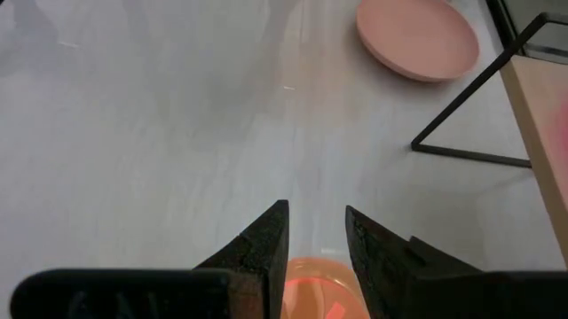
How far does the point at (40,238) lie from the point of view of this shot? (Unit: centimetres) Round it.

25

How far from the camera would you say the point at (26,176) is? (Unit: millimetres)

264

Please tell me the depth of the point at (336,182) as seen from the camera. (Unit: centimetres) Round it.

32

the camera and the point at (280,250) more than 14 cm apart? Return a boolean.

False

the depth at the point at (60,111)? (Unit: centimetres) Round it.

30

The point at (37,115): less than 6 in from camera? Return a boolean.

False

